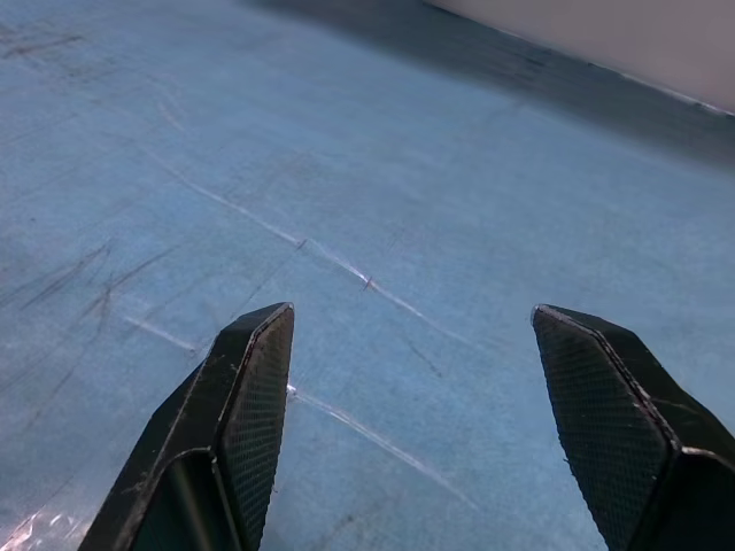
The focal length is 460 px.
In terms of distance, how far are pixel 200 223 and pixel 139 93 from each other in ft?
0.402

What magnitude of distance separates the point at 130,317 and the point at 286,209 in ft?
0.294

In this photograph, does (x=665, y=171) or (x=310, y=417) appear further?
(x=665, y=171)

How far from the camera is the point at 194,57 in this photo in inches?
12.45

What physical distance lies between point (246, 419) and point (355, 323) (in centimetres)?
10.9

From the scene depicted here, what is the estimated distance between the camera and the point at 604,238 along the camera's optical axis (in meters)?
0.255

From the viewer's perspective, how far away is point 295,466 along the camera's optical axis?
0.449ft

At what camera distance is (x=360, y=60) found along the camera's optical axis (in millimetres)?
375

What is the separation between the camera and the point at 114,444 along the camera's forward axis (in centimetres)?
13.1

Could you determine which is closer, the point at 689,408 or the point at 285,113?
the point at 689,408

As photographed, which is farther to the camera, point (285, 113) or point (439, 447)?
point (285, 113)

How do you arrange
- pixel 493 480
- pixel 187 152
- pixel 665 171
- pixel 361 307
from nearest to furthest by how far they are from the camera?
pixel 493 480 < pixel 361 307 < pixel 187 152 < pixel 665 171

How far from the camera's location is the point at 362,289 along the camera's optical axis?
0.191 metres

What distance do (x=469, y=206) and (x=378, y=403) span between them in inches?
5.45

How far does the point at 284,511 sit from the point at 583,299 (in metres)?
0.164

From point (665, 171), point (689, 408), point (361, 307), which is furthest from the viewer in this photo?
point (665, 171)

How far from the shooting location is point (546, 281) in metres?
0.217

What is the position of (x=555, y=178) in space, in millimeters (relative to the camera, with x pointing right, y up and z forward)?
(126, 67, 295)

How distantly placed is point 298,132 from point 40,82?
14.9cm

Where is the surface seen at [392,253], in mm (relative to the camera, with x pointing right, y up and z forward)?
(14, 13, 212)

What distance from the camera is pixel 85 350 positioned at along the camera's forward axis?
150 mm

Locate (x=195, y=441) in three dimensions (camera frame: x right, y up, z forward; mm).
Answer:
(-22, -21, 60)

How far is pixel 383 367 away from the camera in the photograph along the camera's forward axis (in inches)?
6.54
